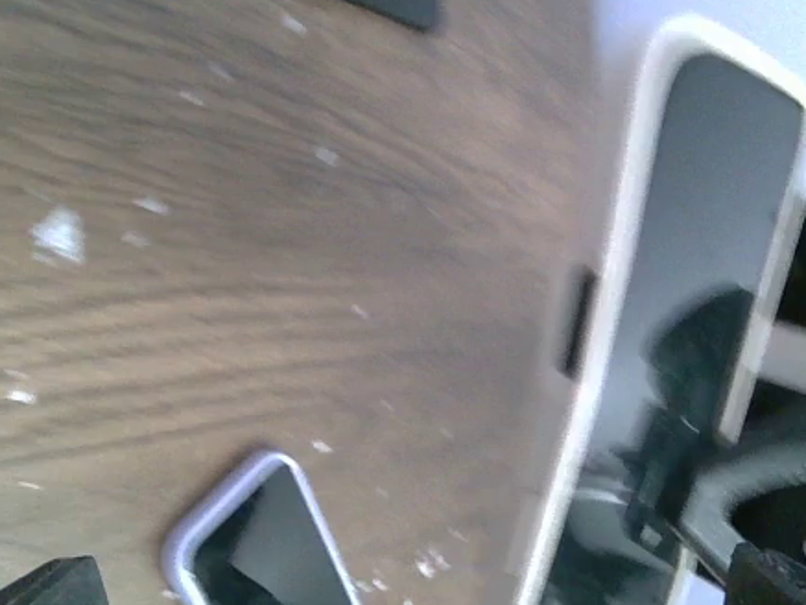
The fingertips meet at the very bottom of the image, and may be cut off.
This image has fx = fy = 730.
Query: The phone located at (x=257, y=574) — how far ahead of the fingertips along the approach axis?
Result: 16.9 cm.
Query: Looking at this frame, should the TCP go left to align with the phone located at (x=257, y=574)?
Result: Yes.
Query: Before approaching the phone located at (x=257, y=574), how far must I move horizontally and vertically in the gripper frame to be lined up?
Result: Left by 6.7 cm / down by 15.6 cm.
